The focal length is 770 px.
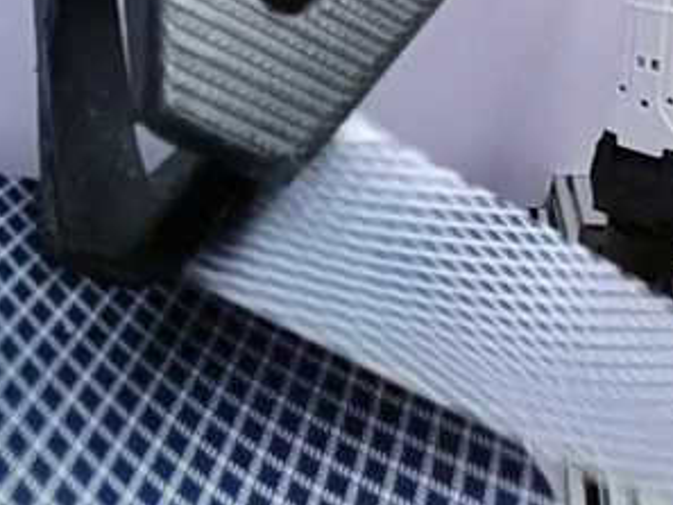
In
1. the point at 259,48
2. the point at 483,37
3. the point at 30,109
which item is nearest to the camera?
the point at 259,48

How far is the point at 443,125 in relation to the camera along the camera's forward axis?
79.3cm

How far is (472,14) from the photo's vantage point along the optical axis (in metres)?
0.73

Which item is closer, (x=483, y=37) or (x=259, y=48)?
(x=259, y=48)

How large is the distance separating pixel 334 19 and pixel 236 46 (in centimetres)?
1.1

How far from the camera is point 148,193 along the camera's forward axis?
93 millimetres

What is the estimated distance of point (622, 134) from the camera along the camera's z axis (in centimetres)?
49.9

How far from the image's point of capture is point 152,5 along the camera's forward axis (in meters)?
0.06

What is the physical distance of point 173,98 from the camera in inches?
2.40

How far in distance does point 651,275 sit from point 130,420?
55.3 cm

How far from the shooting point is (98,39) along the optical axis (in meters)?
0.10

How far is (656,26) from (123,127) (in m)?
0.43

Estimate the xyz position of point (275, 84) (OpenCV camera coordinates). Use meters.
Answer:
(-0.005, -0.015, 0.066)

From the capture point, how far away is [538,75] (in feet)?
2.48

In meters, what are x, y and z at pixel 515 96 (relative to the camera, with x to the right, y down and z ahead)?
(0.186, -0.157, 0.769)

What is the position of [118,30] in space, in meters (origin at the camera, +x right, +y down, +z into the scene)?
(-0.030, -0.031, 0.102)

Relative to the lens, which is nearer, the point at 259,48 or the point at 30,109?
the point at 259,48

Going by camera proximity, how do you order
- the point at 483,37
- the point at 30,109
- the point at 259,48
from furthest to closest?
the point at 30,109, the point at 483,37, the point at 259,48

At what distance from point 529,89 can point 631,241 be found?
25.8 centimetres

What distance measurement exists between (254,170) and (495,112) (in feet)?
2.45

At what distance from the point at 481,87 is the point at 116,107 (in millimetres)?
711

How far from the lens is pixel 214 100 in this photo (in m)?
0.06
